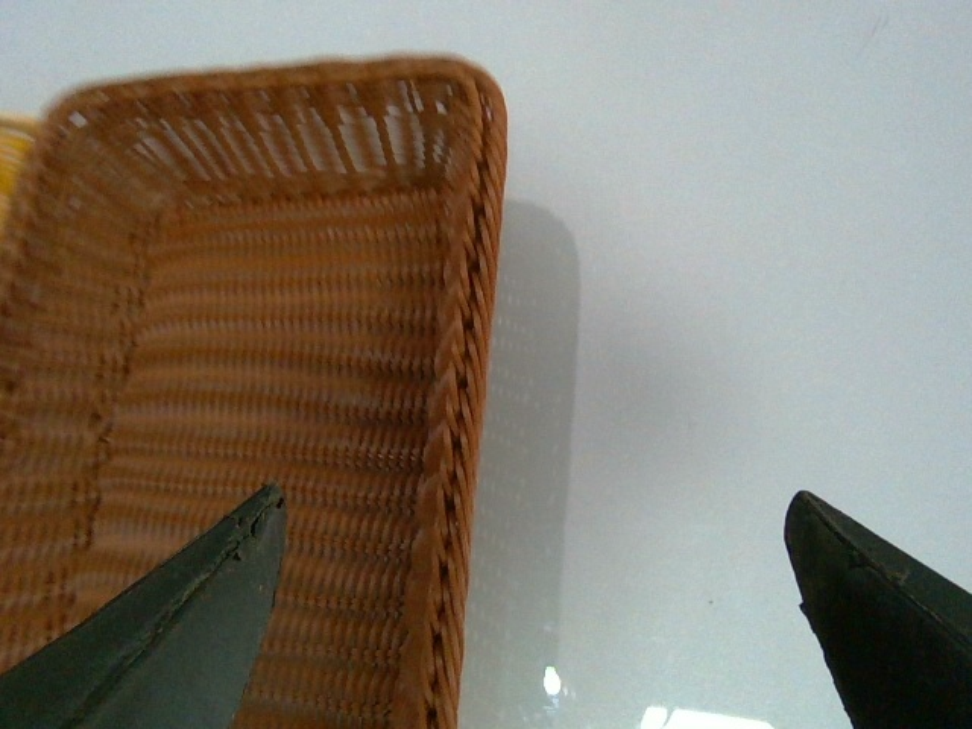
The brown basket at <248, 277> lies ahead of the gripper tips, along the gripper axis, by 9.2 inches.
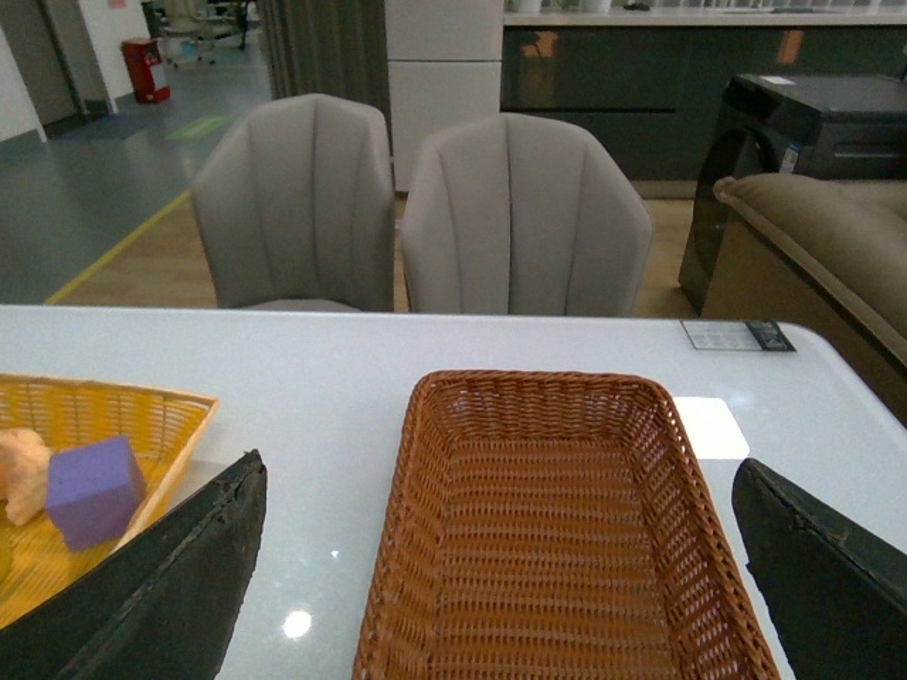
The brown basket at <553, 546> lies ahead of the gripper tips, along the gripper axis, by 10.1 inches.
